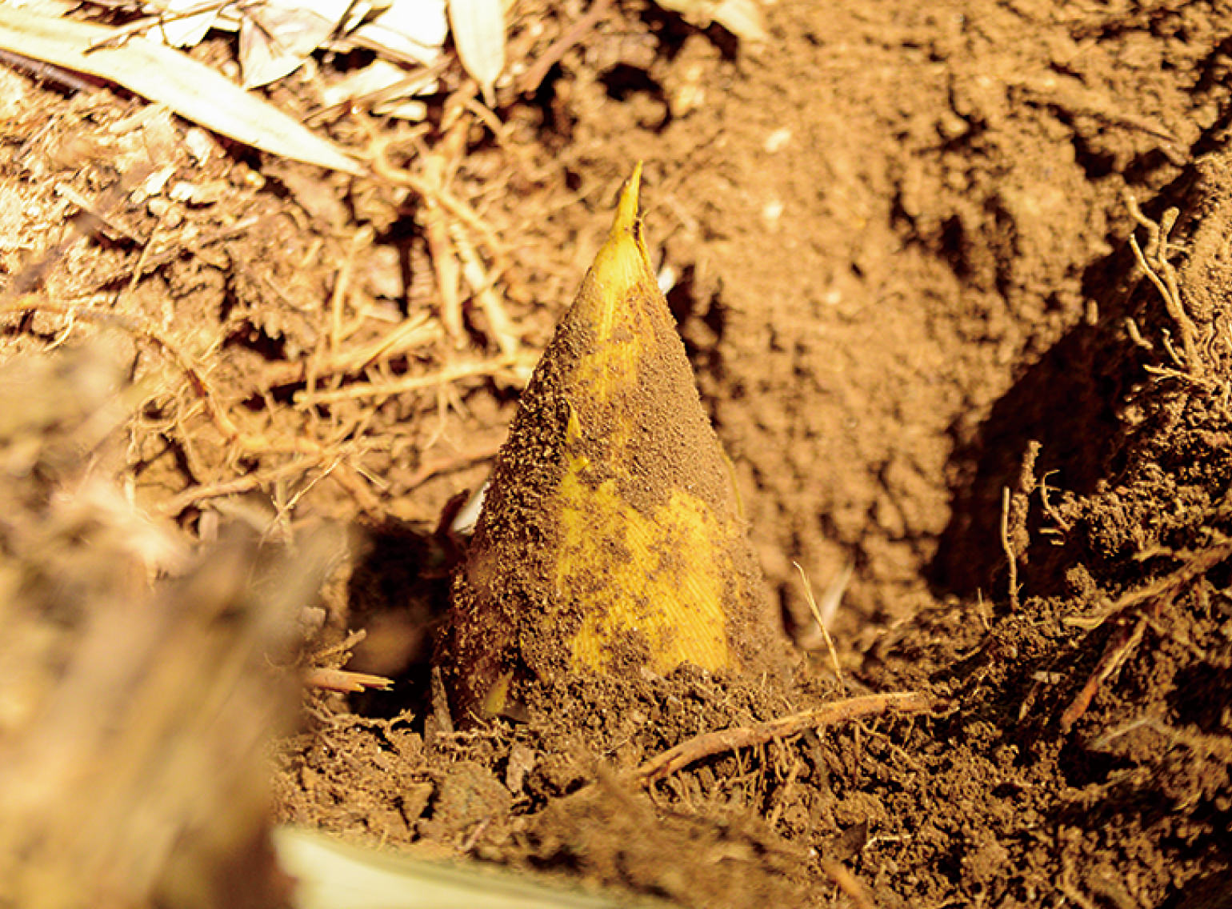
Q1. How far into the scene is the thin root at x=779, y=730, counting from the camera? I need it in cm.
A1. Its depth is about 34 cm.

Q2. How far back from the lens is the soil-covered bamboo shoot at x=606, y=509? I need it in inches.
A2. Around 13 in.

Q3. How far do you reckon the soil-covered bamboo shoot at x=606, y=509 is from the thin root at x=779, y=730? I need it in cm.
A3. Approximately 7 cm.

